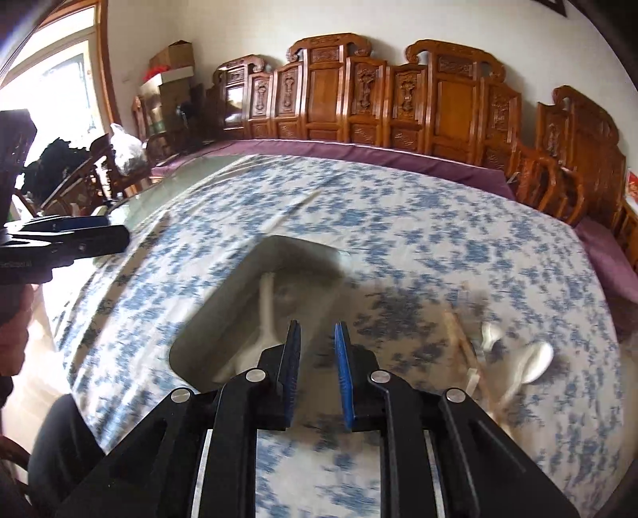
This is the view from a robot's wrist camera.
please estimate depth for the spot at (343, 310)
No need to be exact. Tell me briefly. Along the camera's viewing axis, the spot at (343, 310) is 29 centimetres out.
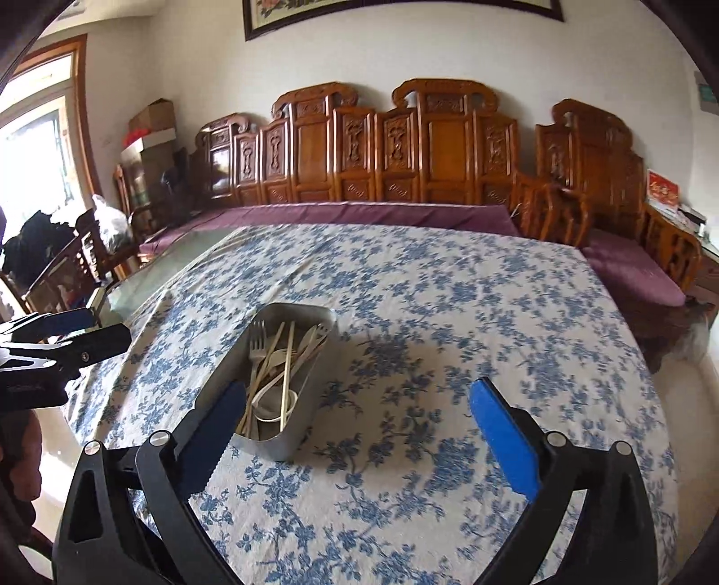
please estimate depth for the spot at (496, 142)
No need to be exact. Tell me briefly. Along the camera's viewing axis, the spot at (496, 142) is 102 centimetres out.
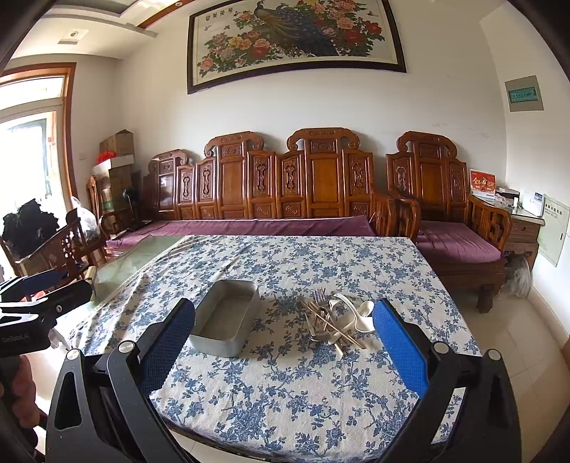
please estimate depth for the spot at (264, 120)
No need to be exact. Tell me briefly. Along the camera's viewing axis, the spot at (264, 120) is 151 centimetres out.
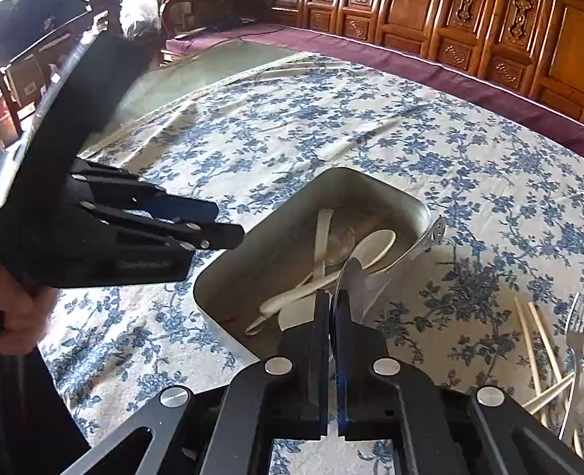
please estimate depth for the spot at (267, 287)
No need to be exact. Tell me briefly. Along the camera's viewing axis, the spot at (267, 287) is 31 centimetres out.
